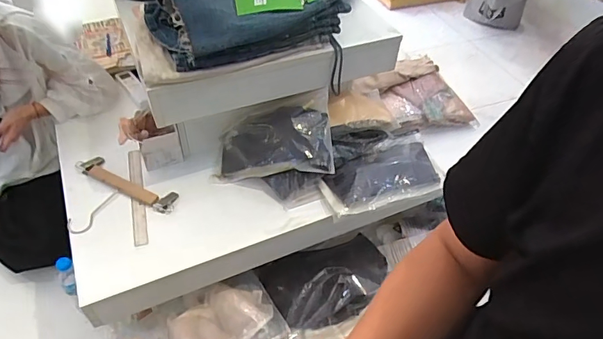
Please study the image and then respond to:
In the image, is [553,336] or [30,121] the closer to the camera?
[553,336]

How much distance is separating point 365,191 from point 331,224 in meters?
0.113

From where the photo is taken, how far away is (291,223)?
3.258 feet

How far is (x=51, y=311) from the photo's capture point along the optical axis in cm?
113.8

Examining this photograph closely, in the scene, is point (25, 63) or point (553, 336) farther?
point (25, 63)

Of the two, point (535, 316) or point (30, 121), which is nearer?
point (535, 316)

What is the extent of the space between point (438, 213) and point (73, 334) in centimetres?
103.6

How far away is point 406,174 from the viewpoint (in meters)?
1.059

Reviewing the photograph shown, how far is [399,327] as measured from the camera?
1.271 ft

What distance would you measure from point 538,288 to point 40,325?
47.44 inches

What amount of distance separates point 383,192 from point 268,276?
36.9 cm

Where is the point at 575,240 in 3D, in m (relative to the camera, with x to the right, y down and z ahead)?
(0.147, 0.038, 0.232)

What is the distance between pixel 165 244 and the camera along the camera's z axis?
37.01 inches

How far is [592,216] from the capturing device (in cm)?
22.4

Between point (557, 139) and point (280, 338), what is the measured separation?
2.920 ft

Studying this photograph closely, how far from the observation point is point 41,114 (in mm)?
1183

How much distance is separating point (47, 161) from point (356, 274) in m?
0.950

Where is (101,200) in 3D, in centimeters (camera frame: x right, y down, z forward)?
(-46.7, 7.2, 100.6)

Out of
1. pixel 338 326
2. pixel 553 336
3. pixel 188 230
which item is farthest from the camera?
pixel 338 326

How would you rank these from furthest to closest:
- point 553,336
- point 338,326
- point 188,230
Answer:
point 338,326
point 188,230
point 553,336

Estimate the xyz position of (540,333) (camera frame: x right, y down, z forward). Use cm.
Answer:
(14.4, 9.9, 26.0)

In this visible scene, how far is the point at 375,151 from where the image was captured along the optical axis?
3.639 ft

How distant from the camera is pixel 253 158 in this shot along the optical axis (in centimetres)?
102.0
